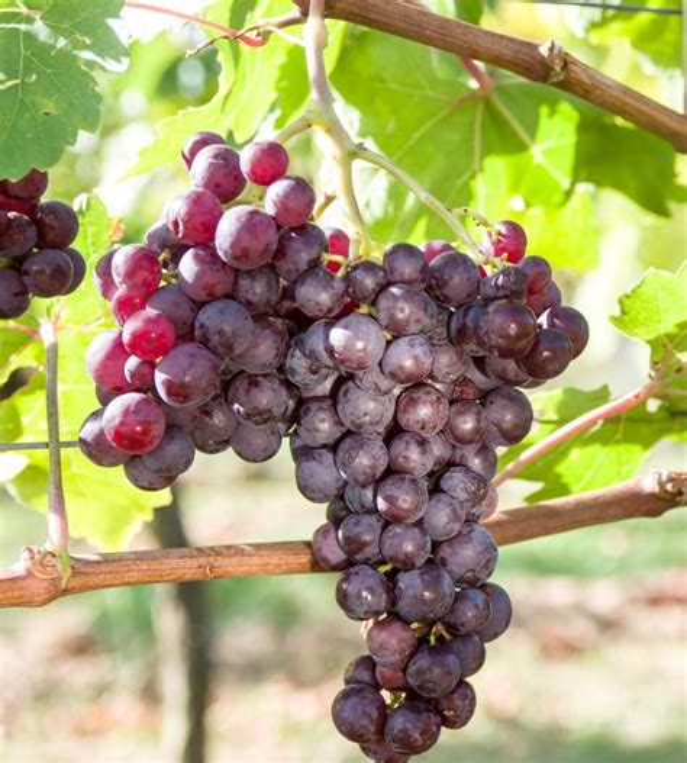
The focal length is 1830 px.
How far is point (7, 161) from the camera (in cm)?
60.5
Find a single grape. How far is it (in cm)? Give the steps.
Pixel: (245, 237)
Opposite edges: (235, 206), (255, 267)
Span in the image = sqrt((255 - 235)^2 + (267 - 206)^2) = 64 px
True span: about 1.8 cm
Depth = focal length * true span / span in the image = 1830 * 1.8 / 64 = 51.5 cm
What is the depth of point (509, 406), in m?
0.560
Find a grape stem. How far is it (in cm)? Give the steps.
Pixel: (54, 454)
Opposite edges: (48, 321), (63, 582)
Span in the image = sqrt((63 - 48)^2 + (582 - 321)^2) = 261 px
True span: about 8.5 cm
Depth = focal length * true span / span in the image = 1830 * 8.5 / 261 = 59.6 cm
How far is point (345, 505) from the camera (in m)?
0.566
